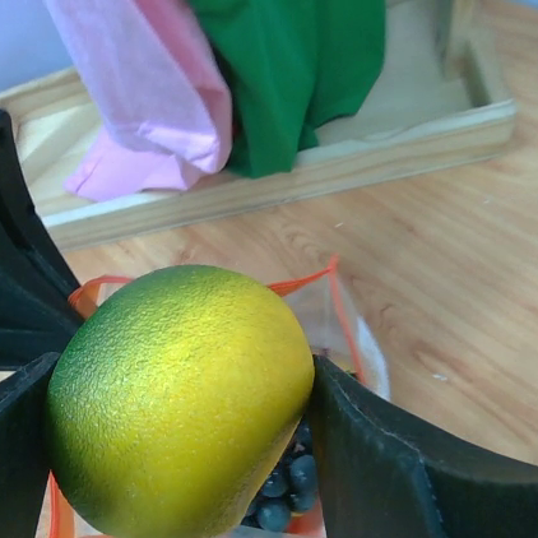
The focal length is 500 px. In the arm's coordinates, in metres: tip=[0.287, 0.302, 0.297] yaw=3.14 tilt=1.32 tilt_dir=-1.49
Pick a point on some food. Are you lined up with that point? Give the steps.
Food: at (180, 388)
Going straight down, the gripper lands at: (185, 367)
Gap right in the picture ≈ 0.013 m
Gap up in the picture ≈ -0.016 m
Picture right, in the arm's axes = (cos(yaw), sin(yaw)) = (cos(3.14), sin(3.14)) = (-1.000, 0.002)
Picture up, in the arm's axes = (-sin(yaw), cos(yaw)) = (-0.002, -1.000)
Move = gap right × picture right + gap up × picture up = 0.013 × (-1.000, 0.002) + (-0.016) × (-0.002, -1.000) = (-0.013, 0.016) m
Target = tip + move = (0.287, 0.302) + (-0.013, 0.016) = (0.274, 0.318) m
Length of the move = √((-0.013)² + 0.016²) = 0.021 m
Lined up (within 0.02 m)? 0.021 ≥ 0.02, so no
